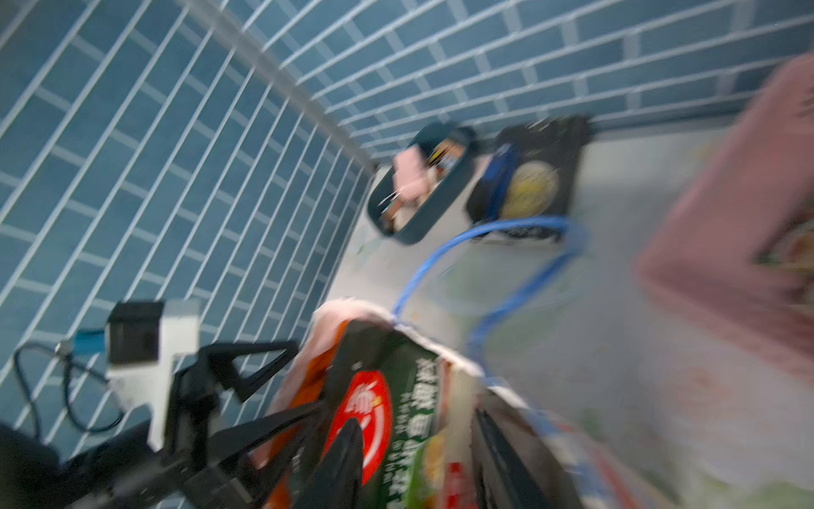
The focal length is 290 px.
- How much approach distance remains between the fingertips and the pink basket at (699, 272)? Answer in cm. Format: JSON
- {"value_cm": 22.5}
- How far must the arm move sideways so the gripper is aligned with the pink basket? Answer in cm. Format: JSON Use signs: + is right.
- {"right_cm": 32.5}
